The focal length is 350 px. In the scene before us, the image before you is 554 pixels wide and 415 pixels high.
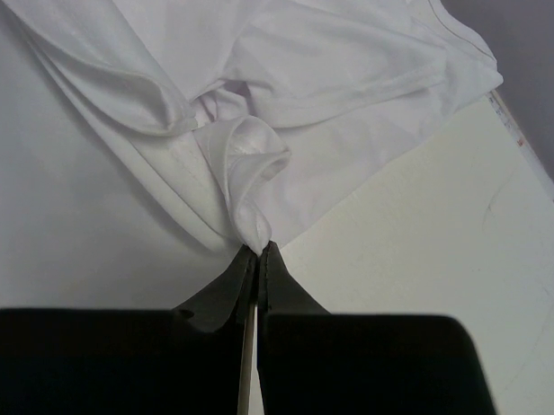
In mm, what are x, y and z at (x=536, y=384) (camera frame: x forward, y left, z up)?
(320, -239, -164)

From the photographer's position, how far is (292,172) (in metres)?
0.242

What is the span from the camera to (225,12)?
219 mm

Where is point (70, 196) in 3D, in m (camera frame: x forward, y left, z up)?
(0.205, 0.121, 0.007)

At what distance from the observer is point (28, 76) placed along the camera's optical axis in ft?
0.658

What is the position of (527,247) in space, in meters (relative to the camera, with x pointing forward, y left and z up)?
(0.324, -0.233, -0.037)

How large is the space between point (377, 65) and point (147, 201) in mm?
187

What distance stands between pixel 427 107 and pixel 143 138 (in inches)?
8.51

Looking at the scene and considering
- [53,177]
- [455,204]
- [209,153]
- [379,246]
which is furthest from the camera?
[455,204]

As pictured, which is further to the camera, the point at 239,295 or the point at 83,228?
the point at 83,228

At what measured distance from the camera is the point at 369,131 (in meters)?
0.260

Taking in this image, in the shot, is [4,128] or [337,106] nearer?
[4,128]

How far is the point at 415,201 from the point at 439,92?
0.088 m

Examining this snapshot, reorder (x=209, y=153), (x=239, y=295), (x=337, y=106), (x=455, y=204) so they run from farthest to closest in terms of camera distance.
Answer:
1. (x=455, y=204)
2. (x=337, y=106)
3. (x=209, y=153)
4. (x=239, y=295)

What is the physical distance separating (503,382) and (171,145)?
1.119 feet

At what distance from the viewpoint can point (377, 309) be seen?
0.269 meters

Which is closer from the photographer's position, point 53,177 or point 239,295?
point 239,295

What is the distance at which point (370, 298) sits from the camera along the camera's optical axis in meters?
0.267

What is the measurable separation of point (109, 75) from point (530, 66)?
33.8 cm

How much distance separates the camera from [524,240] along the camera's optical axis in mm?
323

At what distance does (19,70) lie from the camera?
0.199 metres

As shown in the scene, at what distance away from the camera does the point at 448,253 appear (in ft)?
0.963

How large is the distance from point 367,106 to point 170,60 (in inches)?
5.54
